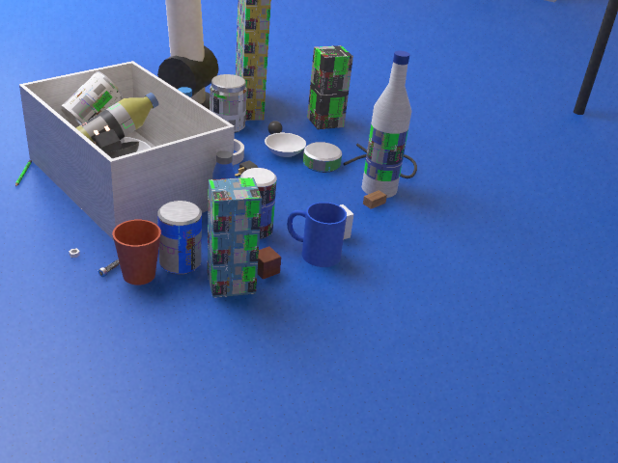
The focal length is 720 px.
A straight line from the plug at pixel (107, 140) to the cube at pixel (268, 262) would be 0.4 m long.
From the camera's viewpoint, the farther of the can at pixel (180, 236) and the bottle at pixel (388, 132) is the bottle.
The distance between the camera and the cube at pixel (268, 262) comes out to 1.2 m.
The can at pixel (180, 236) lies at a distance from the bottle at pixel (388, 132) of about 0.5 m.
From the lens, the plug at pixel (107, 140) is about 1.3 m away.
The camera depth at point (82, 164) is 1.3 m.
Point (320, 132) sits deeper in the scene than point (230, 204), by 0.6 m.
